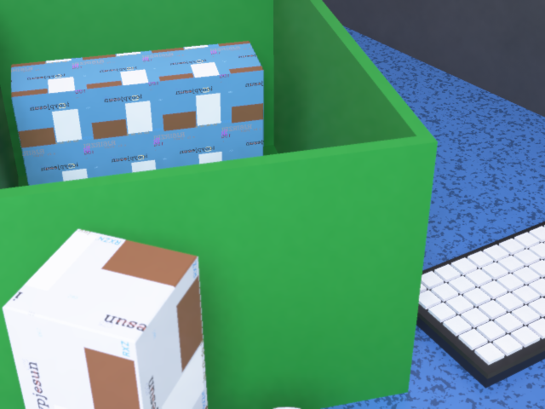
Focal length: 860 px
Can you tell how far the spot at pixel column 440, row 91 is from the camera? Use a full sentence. The estimated depth of the spot at pixel column 440, row 91 from the camera is 108.9cm.
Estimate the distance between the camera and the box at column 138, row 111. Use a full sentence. The z-distance from the camera to the box at column 138, row 111 is 77.2cm.
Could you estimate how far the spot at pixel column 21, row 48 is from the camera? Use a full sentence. In camera coordinates, the spot at pixel column 21, row 48 has a depth of 84.3cm.
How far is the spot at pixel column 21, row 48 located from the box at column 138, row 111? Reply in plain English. Straight-line distance, the spot at pixel column 21, row 48 to the box at column 138, row 111: 16.0cm.
